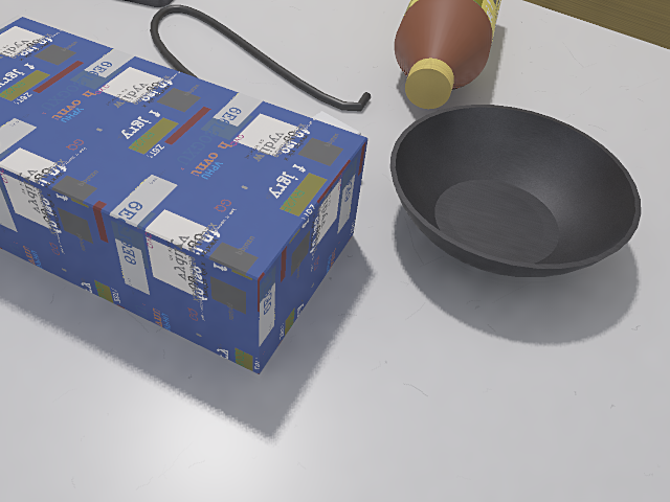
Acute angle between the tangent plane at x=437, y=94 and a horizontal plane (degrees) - 90°
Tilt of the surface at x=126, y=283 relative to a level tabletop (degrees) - 90°
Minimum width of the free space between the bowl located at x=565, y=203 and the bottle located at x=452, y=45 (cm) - 2.1 centimeters
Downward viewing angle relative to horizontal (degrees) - 47°
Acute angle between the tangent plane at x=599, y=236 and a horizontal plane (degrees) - 51°
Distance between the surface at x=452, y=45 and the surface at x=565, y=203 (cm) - 12.8 centimeters
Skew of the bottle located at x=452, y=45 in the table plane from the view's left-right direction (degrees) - 75°
